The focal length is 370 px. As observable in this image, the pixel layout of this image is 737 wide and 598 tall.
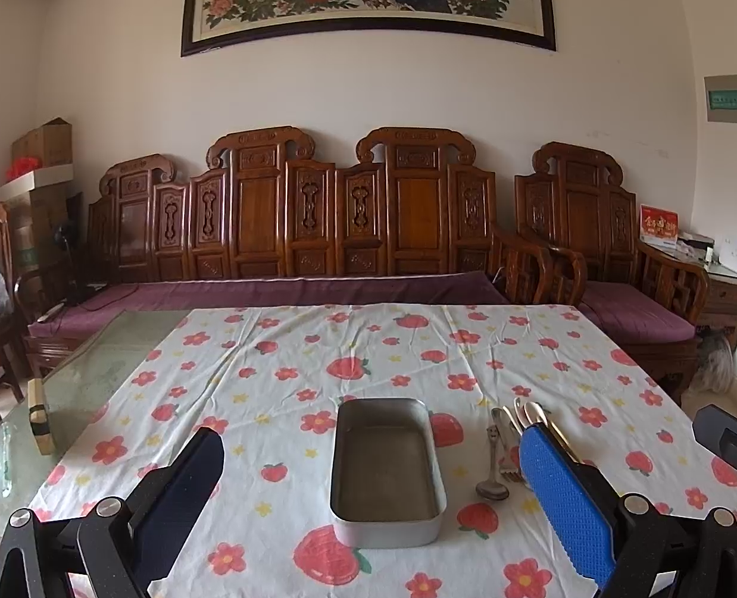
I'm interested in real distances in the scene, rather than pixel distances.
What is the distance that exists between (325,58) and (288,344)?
1349 mm

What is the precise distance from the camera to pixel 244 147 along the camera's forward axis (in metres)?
1.50

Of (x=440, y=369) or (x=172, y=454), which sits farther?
(x=440, y=369)

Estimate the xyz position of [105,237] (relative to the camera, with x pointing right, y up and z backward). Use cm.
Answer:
(-141.1, 35.7, -158.0)

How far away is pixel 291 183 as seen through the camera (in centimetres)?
153.2

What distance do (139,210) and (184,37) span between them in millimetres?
932

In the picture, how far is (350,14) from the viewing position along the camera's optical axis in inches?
51.22

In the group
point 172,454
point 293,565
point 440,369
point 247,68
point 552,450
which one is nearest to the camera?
point 552,450

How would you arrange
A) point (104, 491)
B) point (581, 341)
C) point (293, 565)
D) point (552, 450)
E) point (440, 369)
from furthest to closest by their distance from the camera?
point (581, 341) → point (440, 369) → point (104, 491) → point (293, 565) → point (552, 450)

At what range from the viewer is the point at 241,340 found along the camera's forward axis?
78.0cm

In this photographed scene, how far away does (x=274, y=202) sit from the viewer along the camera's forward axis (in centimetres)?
154.6

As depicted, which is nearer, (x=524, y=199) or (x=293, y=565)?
(x=293, y=565)

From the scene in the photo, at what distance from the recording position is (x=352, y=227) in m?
1.55

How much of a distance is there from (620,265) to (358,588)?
181.2 cm

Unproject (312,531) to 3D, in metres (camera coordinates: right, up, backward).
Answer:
(-0.063, -0.258, -0.346)

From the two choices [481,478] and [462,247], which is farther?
[462,247]

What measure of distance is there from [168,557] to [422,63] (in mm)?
1769

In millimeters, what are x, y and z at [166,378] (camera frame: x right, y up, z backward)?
(-399, -150, -633)

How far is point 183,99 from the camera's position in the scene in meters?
1.45

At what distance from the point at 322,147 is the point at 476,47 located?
872 millimetres

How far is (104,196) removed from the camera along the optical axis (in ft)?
5.09

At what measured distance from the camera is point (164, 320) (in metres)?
0.89

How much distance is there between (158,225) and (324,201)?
33.40 inches
